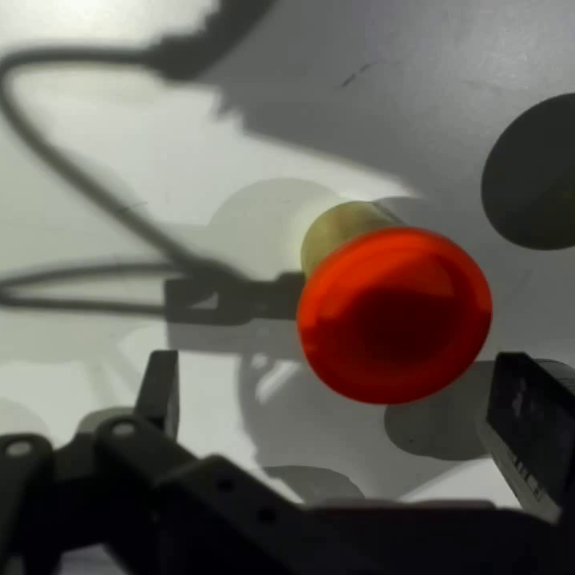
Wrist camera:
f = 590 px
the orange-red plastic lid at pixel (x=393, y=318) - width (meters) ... 0.048
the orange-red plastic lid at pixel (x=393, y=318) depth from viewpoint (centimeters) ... 15.0
